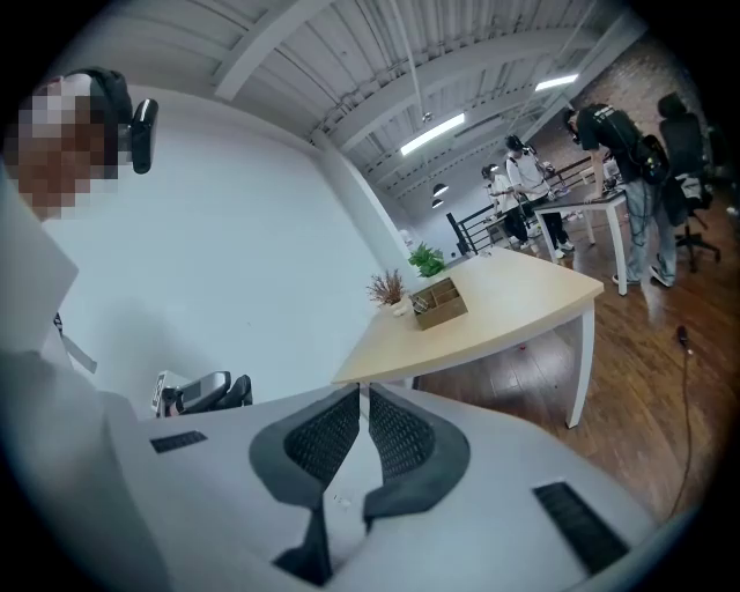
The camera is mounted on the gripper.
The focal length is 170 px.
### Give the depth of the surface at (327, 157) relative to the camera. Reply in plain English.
176.2 centimetres from the camera.

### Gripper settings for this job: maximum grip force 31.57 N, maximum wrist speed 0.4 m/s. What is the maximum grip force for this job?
31.57 N

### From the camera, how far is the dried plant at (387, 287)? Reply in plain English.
99.0 centimetres.

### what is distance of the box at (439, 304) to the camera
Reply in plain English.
The depth is 70.8 centimetres.

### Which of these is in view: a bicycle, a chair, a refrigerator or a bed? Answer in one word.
Chair

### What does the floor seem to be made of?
The floor seems to be made of wood planks.

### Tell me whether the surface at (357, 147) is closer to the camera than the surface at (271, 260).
no

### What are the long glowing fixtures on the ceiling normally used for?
They are normally used to light up the room.

